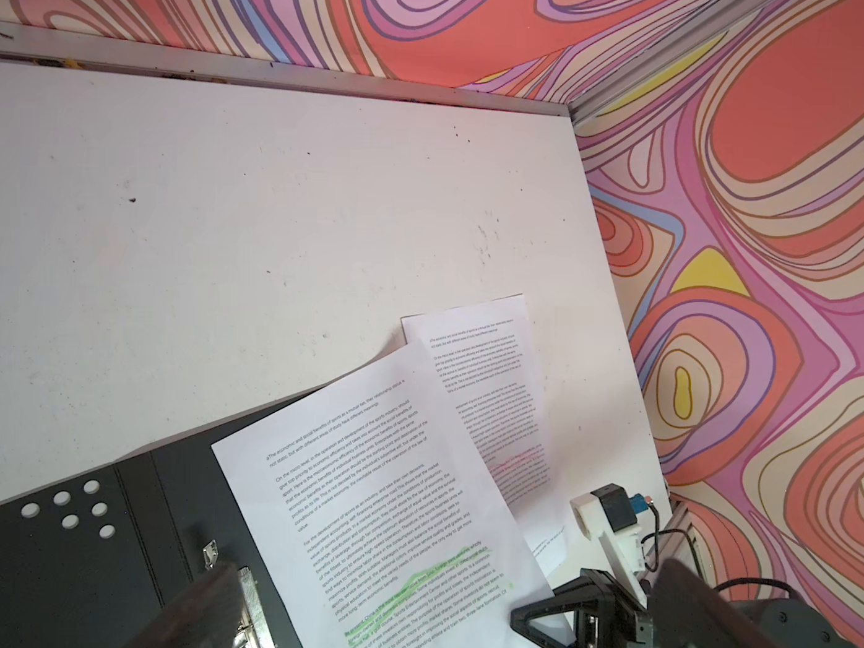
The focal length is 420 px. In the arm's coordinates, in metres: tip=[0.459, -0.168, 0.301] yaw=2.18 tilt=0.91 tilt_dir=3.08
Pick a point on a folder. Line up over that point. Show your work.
Folder: pixel (3, 619)
Spot straight below the gripper: (199, 491)
Gap right in the image ~ -0.095 m
Gap up in the image ~ -0.062 m
Image right, in the arm's axes = (cos(yaw), sin(yaw)) = (cos(2.18), sin(2.18)) = (-0.572, 0.820)
Image up, in the arm's axes = (-sin(yaw), cos(yaw)) = (-0.820, -0.572)
Move = gap right * image right + gap up * image up = -0.095 * (-0.572, 0.820) + (-0.062) * (-0.820, -0.572) = (0.105, -0.042) m
Goal = tip + move = (0.459, -0.168) + (0.105, -0.042) = (0.564, -0.210) m
Length of the move = sqrt(0.105**2 + (-0.042)**2) = 0.113 m
Lined up before the move (within 0.02 m)? 0.113 >= 0.02, so no
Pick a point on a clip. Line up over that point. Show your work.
Clip: pixel (254, 637)
Spot straight below the gripper: (199, 491)
Gap right in the image ~ 0.047 m
Gap up in the image ~ -0.104 m
Image right, in the arm's axes = (cos(yaw), sin(yaw)) = (cos(2.18), sin(2.18)) = (-0.572, 0.820)
Image up, in the arm's axes = (-sin(yaw), cos(yaw)) = (-0.820, -0.572)
Move = gap right * image right + gap up * image up = 0.047 * (-0.572, 0.820) + (-0.104) * (-0.820, -0.572) = (0.058, 0.098) m
Goal = tip + move = (0.459, -0.168) + (0.058, 0.098) = (0.517, -0.070) m
Length of the move = sqrt(0.058**2 + 0.098**2) = 0.114 m
Lined up before the move (within 0.02 m)? 0.114 >= 0.02, so no
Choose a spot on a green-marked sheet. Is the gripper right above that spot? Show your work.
Green-marked sheet: pixel (388, 503)
Spot straight below the gripper: (199, 491)
Gap right in the image ~ 0.165 m
Gap up in the image ~ -0.022 m
Image right, in the arm's axes = (cos(yaw), sin(yaw)) = (cos(2.18), sin(2.18)) = (-0.572, 0.820)
Image up, in the arm's axes = (-sin(yaw), cos(yaw)) = (-0.820, -0.572)
Move = gap right * image right + gap up * image up = 0.165 * (-0.572, 0.820) + (-0.022) * (-0.820, -0.572) = (-0.076, 0.148) m
Goal = tip + move = (0.459, -0.168) + (-0.076, 0.148) = (0.383, -0.020) m
Length of the move = sqrt((-0.076)**2 + 0.148**2) = 0.166 m
Lined up (within 0.02 m)? 0.166 >= 0.02, so no
